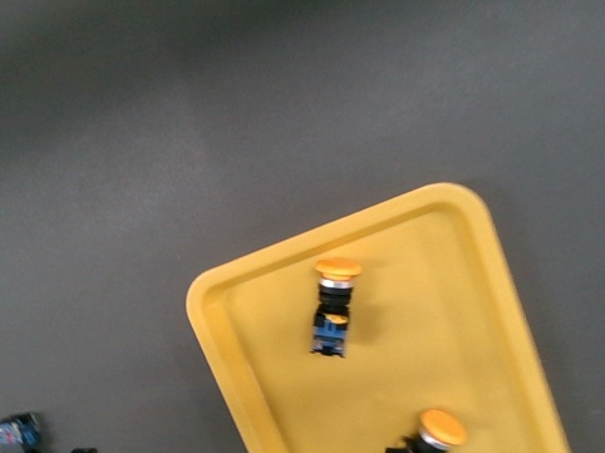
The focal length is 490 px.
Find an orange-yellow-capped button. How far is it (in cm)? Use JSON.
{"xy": [438, 423], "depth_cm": 41.7}
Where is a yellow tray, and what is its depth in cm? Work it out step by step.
Pixel: (438, 333)
Opposite edges: (246, 447), (534, 348)
Size in the image = sqrt((534 - 246)^2 + (447 - 348)^2) = 305 px
Actual size: about 26.4 cm
Depth = focal length * actual size / size in the image = 490 * 26.4 / 305 = 42.4 cm
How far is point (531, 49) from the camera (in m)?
0.352
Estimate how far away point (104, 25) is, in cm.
43.0
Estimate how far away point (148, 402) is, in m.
0.520
